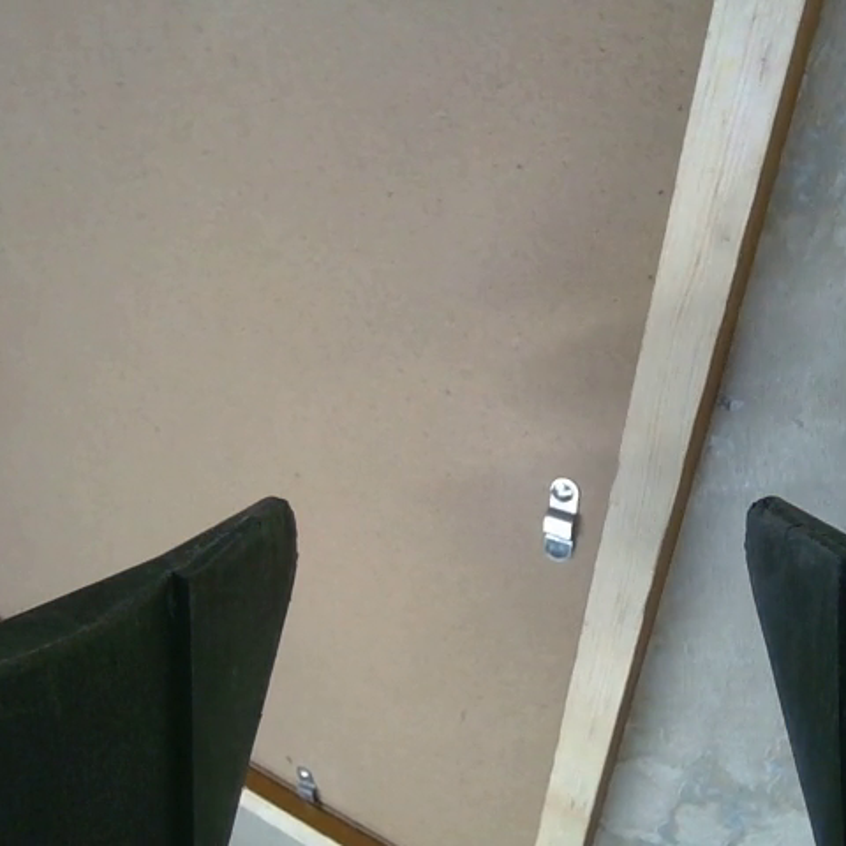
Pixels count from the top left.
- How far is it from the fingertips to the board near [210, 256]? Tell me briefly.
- Around 13 cm to the board near [210, 256].
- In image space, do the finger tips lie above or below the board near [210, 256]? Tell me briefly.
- The finger tips appear below the board near [210, 256] in the photo.
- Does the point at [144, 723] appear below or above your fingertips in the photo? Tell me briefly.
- The point at [144, 723] appears below the fingertips in the photo.
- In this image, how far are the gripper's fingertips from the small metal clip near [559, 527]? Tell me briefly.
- I estimate 6 cm.
